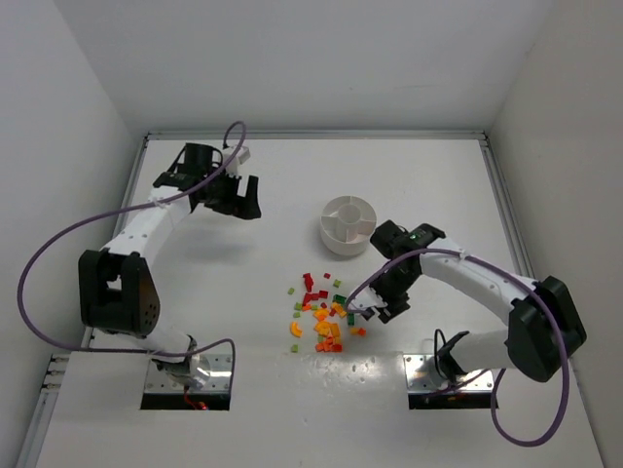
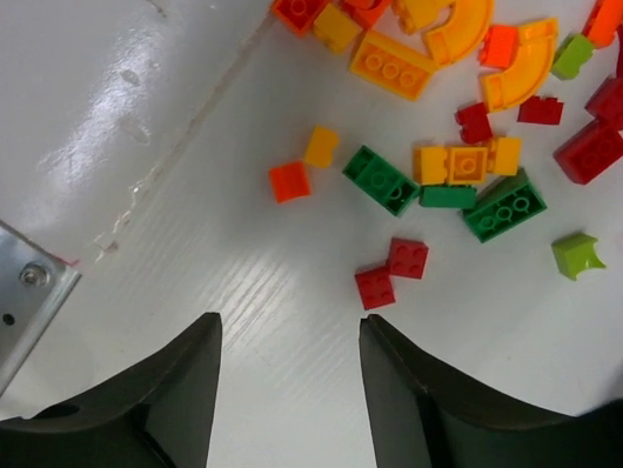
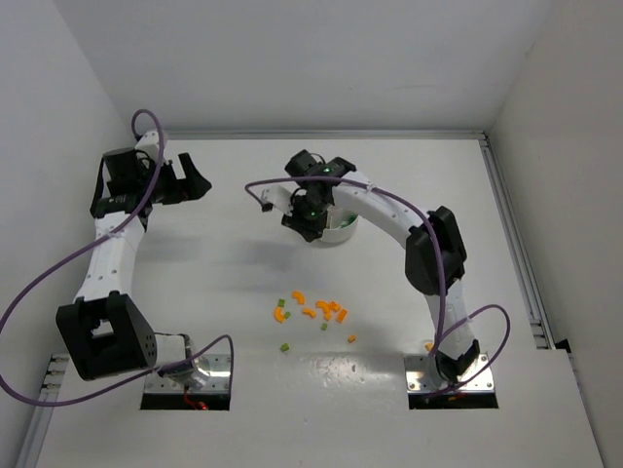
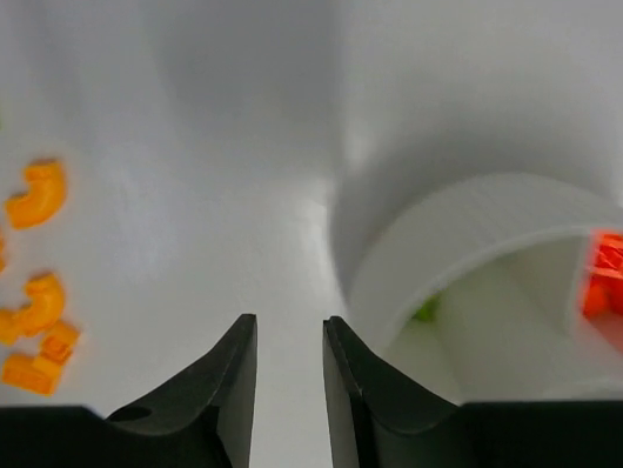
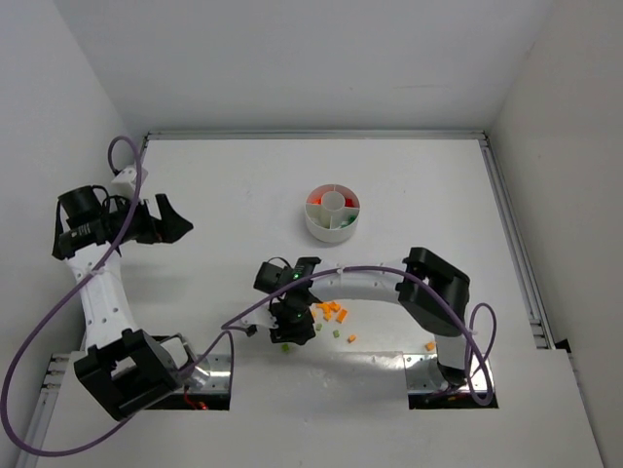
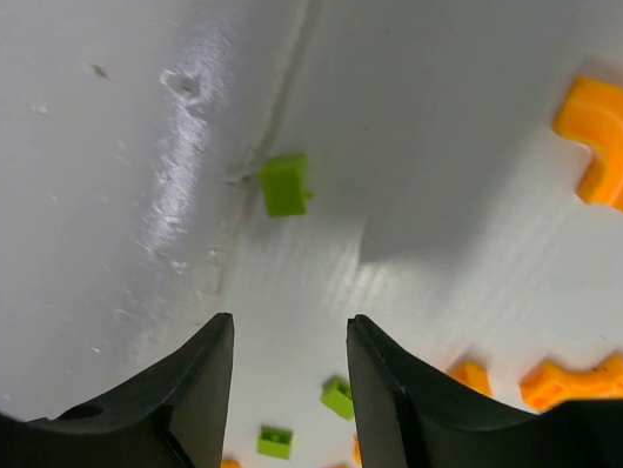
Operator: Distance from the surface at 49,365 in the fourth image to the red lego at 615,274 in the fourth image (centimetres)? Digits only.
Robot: 30.6
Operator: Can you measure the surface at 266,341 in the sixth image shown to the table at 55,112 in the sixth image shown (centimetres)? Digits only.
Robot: 11.5
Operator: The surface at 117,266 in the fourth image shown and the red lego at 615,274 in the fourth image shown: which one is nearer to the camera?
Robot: red lego at 615,274 in the fourth image shown
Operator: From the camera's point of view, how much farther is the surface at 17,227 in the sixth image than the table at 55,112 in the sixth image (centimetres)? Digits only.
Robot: 2.3
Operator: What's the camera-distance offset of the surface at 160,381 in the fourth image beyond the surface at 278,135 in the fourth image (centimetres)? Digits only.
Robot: 5.7
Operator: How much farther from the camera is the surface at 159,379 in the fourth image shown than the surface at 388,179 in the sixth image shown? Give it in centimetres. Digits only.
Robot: 13.1
